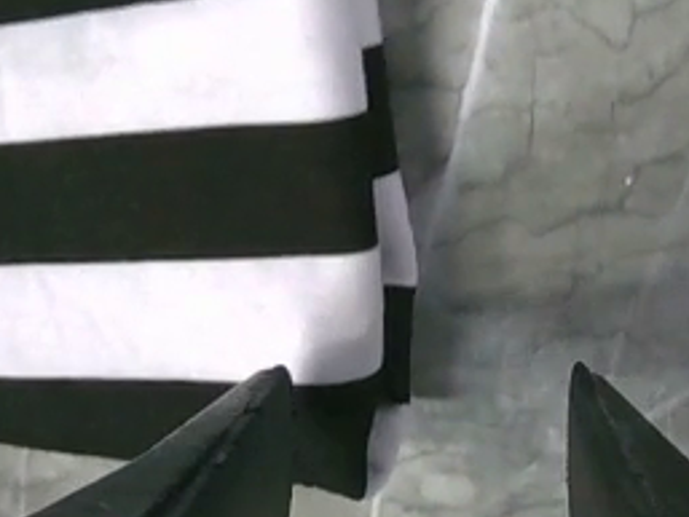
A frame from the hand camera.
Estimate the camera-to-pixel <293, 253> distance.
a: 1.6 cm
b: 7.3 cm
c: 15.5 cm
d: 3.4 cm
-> c
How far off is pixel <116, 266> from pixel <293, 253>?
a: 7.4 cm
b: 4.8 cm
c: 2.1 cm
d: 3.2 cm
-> d
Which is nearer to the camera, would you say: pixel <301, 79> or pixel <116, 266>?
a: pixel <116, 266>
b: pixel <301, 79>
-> b
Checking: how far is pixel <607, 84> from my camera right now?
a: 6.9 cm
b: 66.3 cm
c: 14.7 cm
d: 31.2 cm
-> c
